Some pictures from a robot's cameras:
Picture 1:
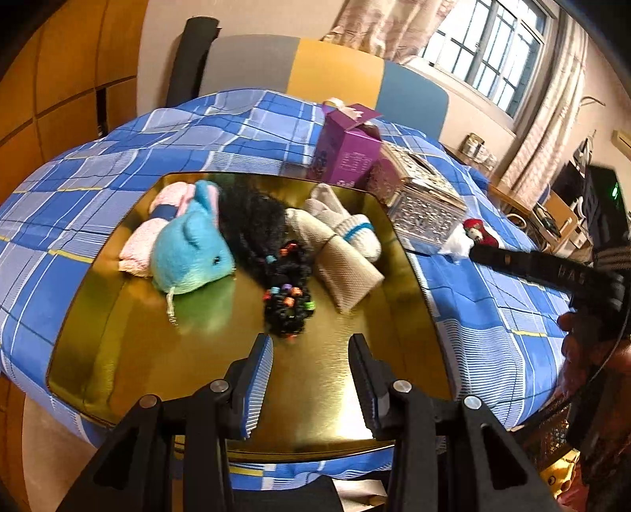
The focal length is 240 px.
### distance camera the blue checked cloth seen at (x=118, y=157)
0.352 m

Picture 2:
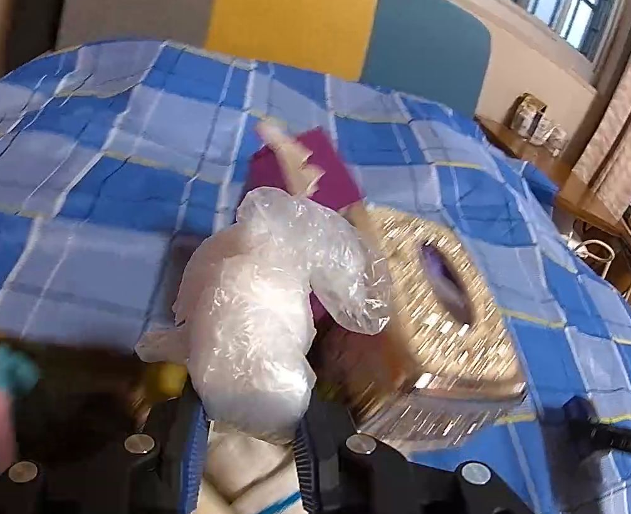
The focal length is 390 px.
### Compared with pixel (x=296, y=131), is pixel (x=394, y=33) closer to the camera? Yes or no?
no

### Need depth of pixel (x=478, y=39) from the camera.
0.909 m

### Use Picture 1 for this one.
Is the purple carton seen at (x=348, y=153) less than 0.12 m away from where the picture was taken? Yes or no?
no

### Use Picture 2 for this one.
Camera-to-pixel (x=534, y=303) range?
0.503 m

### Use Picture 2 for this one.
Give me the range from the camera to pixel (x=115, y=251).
0.307 m

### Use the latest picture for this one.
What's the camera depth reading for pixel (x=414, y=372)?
0.192 m

